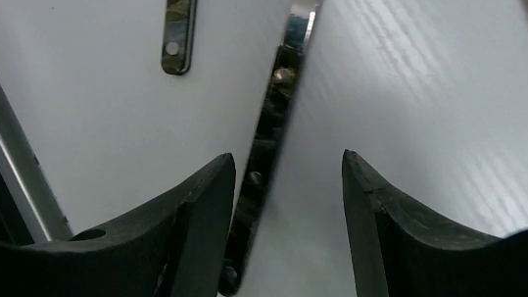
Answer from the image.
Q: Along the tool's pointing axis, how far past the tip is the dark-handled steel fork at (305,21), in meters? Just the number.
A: 0.054
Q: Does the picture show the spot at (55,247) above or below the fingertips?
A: below
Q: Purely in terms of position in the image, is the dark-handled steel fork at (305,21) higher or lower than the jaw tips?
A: higher
